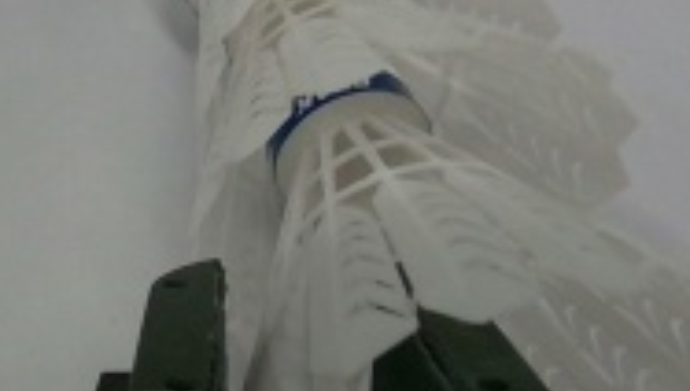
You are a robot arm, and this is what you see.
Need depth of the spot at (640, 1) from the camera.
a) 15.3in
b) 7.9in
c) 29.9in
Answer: b
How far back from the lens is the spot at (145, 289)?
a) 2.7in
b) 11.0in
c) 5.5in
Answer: c
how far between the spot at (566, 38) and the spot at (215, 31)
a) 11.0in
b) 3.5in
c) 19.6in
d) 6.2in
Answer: b
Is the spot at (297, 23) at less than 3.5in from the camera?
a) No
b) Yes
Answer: a
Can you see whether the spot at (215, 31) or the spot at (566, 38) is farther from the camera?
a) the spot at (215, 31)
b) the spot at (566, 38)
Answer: b
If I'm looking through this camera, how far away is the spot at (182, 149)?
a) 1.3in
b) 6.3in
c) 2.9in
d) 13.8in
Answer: b
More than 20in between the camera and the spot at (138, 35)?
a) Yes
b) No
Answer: b
